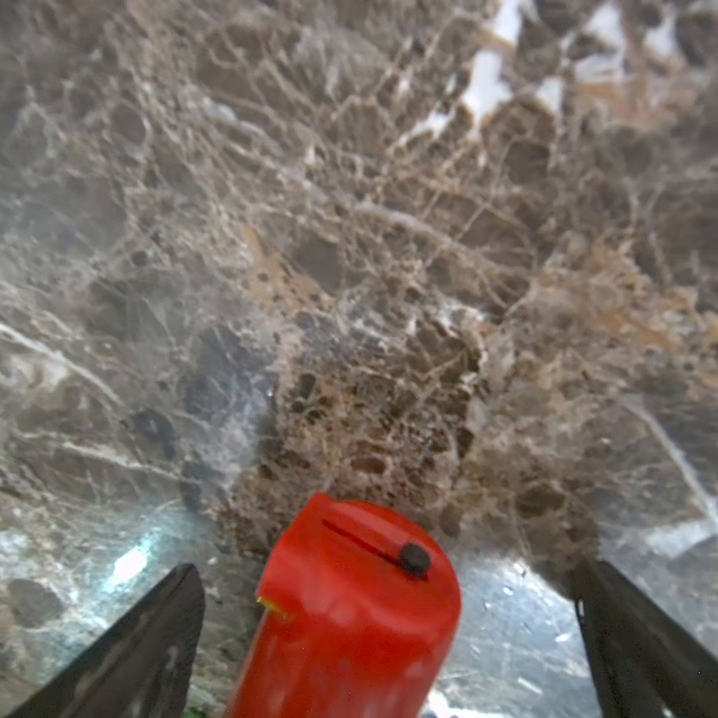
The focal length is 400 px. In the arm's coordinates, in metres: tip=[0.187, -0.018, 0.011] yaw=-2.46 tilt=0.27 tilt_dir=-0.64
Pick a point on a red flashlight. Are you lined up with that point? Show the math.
Red flashlight: pixel (353, 621)
Spot straight below the gripper: (388, 585)
Offset right in the picture ≈ -0.004 m
Offset up in the picture ≈ 0.015 m, ignoring height (the point only appears below the landing spot because of the viewpoint)
Picture right, in the arm's axes = (cos(yaw), sin(yaw)) = (cos(-2.46), sin(-2.46)) = (-0.777, -0.630)
Picture up, in the arm's axes = (-sin(yaw), cos(yaw)) = (0.630, -0.777)
Move = offset right * picture right + offset up * picture up = -0.004 * (-0.777, -0.630) + 0.015 * (0.630, -0.777) = (0.013, -0.009) m
Target = tip + move = (0.187, -0.018) + (0.013, -0.009) = (0.200, -0.027) m
Length of the move = sqrt(0.013^2 + (-0.009)^2) = 0.016 m
Lined up (within 0.02 m)? 0.016 < 0.02, so yes
